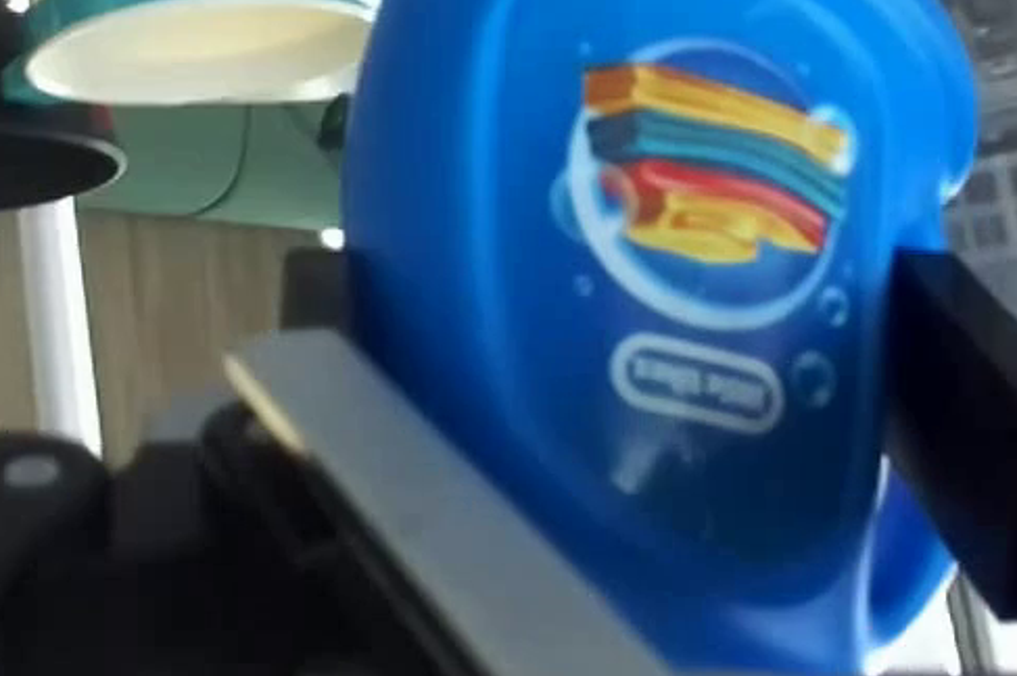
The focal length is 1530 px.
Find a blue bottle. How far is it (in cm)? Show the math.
Location: (667, 105)
Edge pixels: (347, 231), (887, 265)
Size in pixels = √((887 − 347)² + (265 − 231)²) = 541 px
Real size ≈ 5.3 cm
Distance = focal length × real size ÷ size in pixels = 1530 × 5.3 ÷ 541 = 15.0 cm
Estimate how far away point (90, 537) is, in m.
0.106
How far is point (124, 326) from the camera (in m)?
3.604
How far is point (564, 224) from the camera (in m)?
0.142
